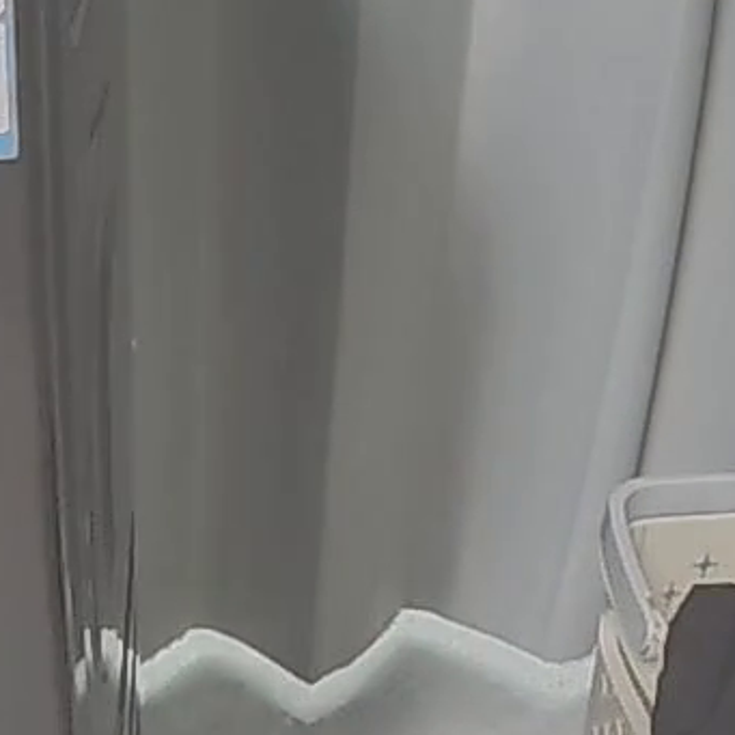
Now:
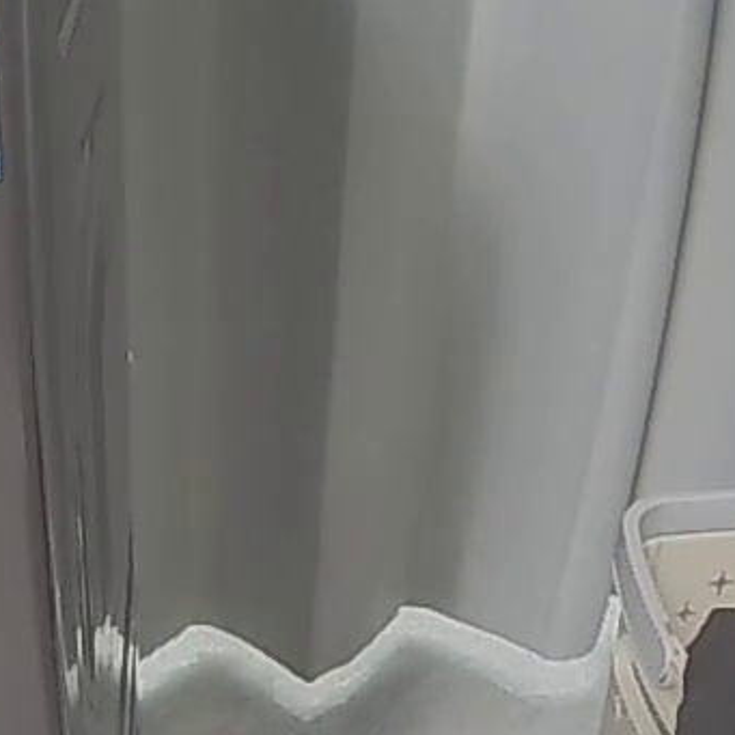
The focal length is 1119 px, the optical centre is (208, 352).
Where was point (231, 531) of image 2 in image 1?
[231, 525]
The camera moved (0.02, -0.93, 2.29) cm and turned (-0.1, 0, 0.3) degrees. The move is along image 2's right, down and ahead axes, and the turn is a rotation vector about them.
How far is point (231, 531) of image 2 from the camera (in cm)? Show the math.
In image 1: (231, 525)
Lens distortion: small
Without the rotation = (231, 525) rotated by (0.1, 0, -0.3) degrees = (232, 523)
Disparity in y = 523 − 531 = -8 px, too small to triangulate
Estimated depth ≈ 95.7 cm
